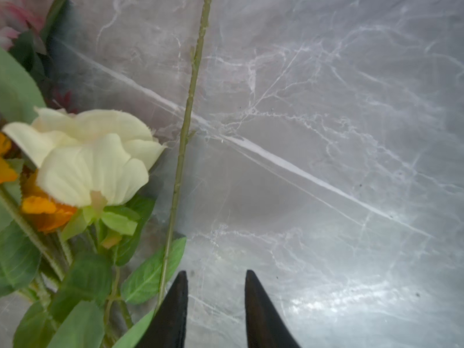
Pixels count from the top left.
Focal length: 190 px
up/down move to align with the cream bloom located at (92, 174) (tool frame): up 3.9 cm
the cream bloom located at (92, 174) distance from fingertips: 8.3 cm
